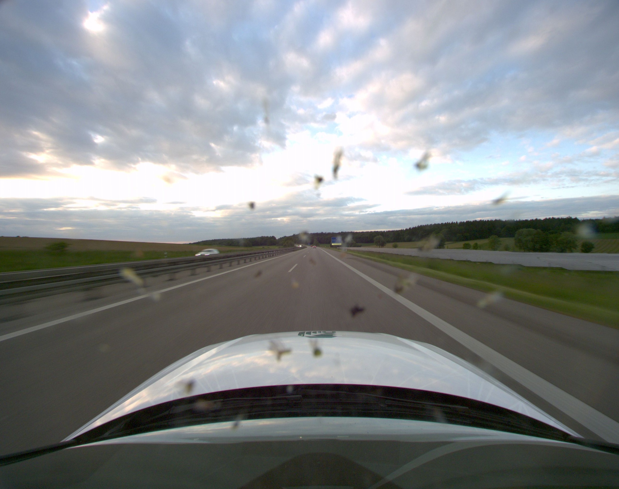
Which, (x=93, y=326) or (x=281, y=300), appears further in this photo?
(x=281, y=300)

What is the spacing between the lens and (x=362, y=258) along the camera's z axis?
24.2 m

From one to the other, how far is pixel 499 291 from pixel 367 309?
4580 mm

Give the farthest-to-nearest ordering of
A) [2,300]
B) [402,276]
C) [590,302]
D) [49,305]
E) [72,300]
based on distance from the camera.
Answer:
[402,276]
[72,300]
[49,305]
[590,302]
[2,300]

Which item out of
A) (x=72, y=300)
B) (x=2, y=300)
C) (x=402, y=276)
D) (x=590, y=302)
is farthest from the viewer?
(x=402, y=276)

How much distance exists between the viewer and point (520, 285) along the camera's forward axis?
27.6 ft

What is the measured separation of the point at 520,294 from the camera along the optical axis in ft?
20.8

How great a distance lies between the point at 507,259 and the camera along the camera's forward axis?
66.6 meters

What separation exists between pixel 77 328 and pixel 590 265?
75.0 m

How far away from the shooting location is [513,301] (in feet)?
19.1

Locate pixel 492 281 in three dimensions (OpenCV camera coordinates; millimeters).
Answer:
(7451, 1584, 9662)

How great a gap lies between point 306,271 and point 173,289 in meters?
6.92

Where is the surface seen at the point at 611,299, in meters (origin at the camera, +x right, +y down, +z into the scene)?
(7.58, 1.41, 5.91)

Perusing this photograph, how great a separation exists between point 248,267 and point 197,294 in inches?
381

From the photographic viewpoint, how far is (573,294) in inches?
259

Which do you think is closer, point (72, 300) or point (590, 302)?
point (590, 302)

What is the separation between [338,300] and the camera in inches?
248

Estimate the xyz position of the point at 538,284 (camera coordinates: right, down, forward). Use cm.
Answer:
(755, 136, 777)

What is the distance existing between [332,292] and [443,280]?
16.3ft

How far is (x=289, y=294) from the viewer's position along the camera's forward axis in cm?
725

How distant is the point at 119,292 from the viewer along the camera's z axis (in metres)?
8.46

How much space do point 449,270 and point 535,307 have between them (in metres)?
7.88
